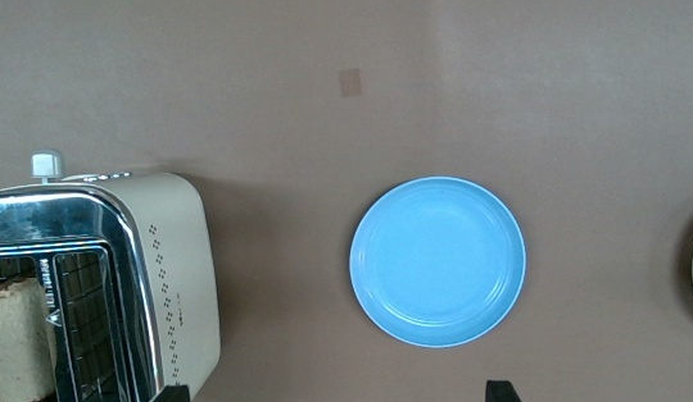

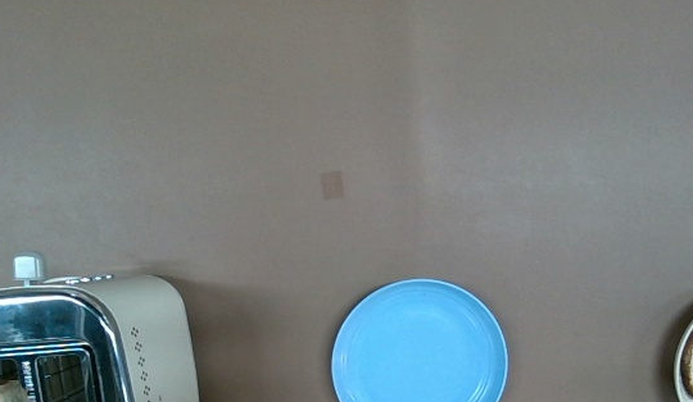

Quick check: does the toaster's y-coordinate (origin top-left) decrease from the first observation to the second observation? No.
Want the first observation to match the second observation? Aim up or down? Up.
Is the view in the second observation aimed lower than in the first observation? No.
